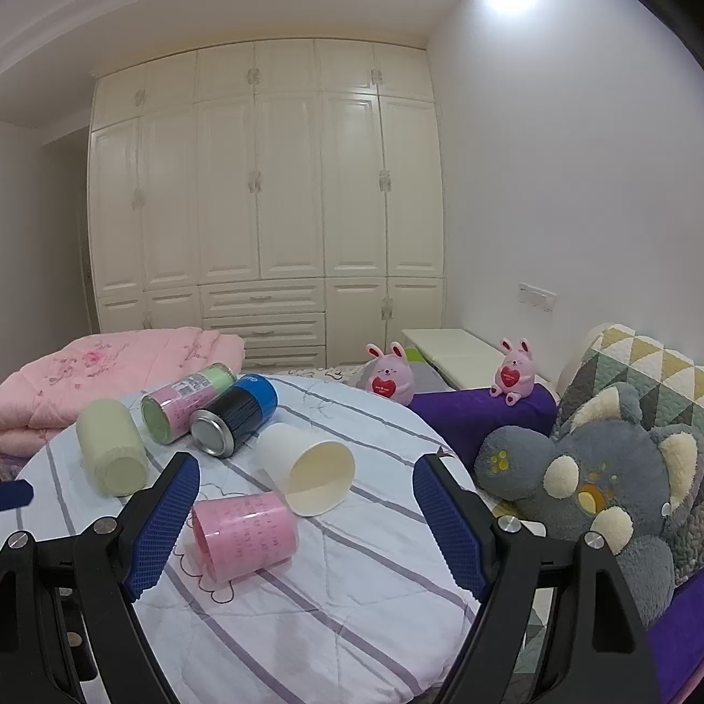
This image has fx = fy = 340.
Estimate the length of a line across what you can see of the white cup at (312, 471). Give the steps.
Real size ≈ 10.3 cm
Edges: (270, 424), (340, 502)
Size in pixels = √((340 − 270)² + (502 − 424)²) = 105 px
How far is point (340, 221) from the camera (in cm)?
189.7
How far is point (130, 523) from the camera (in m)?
0.073
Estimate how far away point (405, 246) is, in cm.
196.0
